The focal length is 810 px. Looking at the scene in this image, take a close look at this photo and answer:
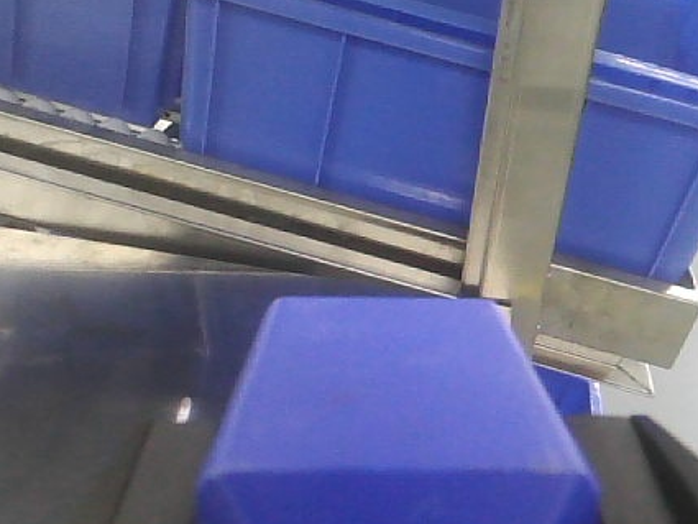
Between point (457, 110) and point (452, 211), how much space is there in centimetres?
8.3

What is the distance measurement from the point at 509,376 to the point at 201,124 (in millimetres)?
598

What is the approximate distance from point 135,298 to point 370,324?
48.8 centimetres

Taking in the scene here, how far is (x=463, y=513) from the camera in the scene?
0.08 metres

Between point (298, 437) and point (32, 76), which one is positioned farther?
point (32, 76)

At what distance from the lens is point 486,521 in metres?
0.07

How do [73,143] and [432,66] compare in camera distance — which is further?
[73,143]

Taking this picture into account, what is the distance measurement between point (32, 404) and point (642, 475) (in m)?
0.44

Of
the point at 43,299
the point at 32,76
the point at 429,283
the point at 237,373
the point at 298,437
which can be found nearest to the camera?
the point at 298,437

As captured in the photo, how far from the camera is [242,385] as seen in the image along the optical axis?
0.10m

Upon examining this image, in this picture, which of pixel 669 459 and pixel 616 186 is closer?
pixel 669 459

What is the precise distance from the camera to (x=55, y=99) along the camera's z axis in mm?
732

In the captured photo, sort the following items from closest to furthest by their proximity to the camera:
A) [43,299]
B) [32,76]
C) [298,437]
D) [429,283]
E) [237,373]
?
[298,437] < [237,373] < [43,299] < [429,283] < [32,76]

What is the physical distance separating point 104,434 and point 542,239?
31.2cm

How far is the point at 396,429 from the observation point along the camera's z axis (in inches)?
3.35

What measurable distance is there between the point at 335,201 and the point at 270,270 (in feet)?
0.25

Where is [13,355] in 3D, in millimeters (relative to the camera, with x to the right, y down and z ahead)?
(-205, 57, 516)

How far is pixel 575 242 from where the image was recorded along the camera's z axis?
63.5cm

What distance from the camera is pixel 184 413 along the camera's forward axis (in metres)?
0.48

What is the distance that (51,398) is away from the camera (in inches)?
18.98

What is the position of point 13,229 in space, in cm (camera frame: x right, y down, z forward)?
(-26.4, -2.6, 66.3)

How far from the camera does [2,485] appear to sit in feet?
1.38

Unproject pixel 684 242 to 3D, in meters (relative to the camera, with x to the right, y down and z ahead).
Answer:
(0.260, -0.015, 0.621)
